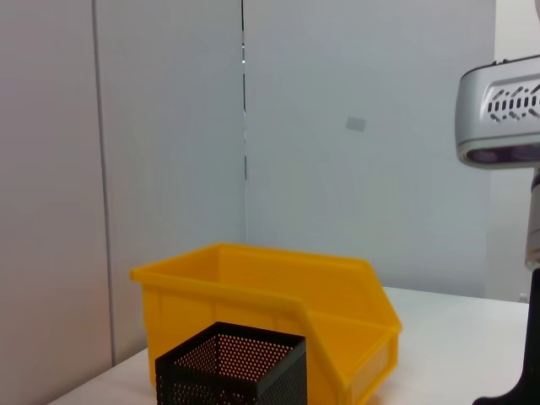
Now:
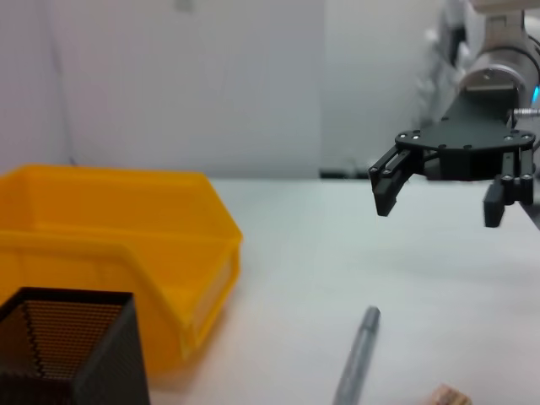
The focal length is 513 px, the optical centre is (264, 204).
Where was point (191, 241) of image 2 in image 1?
[351, 324]
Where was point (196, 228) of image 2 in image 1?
[357, 311]
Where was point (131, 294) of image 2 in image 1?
[302, 338]
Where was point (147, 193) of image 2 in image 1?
[316, 274]
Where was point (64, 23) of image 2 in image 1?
[259, 142]
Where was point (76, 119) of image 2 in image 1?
[256, 221]
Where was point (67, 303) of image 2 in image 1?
[250, 340]
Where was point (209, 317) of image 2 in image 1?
[365, 394]
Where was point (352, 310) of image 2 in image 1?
out of view
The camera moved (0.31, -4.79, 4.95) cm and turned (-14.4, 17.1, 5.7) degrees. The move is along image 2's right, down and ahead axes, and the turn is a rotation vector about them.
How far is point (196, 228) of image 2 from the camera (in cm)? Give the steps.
Match in image 1: (357, 311)
Lens distortion: small
With the camera's turn undone = (357, 311) rotated by (14.4, -17.1, -5.7) degrees = (205, 178)
Shift in y = 178 - 228 = -50 px
Pixels from centre = 178 - 204 = -26 px
Depth = (focal length × move down - pixels from centre × move ahead) / shift = (513 × (-4.79) - (-26) × 4.95) / (-50) = (-2457.27 - (-128.7)) / (-50) = -2328.57 / (-50) = 46.6 cm
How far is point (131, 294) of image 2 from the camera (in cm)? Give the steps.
Match in image 1: (302, 338)
Lens distortion: small
With the camera's turn undone = (302, 338) rotated by (14.4, -17.1, -5.7) degrees = (154, 210)
Shift in y = 210 - 294 = -84 px
Pixels from centre = 210 - 204 = 6 px
Depth = (focal length × move down - pixels from centre × move ahead) / shift = (513 × (-4.79) - 6 × 4.95) / (-84) = (-2457.27 - 29.7) / (-84) = -2486.97 / (-84) = 29.6 cm
